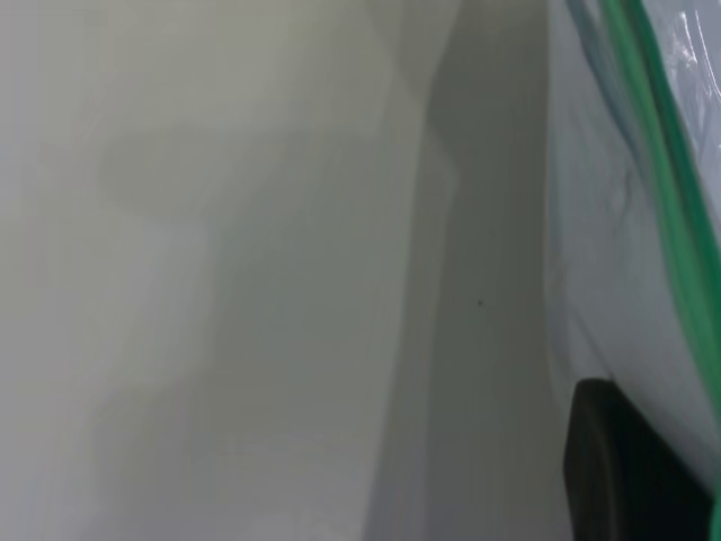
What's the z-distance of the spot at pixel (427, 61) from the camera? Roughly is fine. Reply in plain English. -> 11 inches from the camera.
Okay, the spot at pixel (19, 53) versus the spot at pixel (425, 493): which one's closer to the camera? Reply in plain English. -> That's the spot at pixel (425, 493).
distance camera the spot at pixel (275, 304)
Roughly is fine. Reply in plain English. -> The spot at pixel (275, 304) sits about 9 inches away.
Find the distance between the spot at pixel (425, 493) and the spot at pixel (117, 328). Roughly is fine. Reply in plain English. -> About 4 inches, straight-line.
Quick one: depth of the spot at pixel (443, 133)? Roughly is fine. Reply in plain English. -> Around 11 inches.
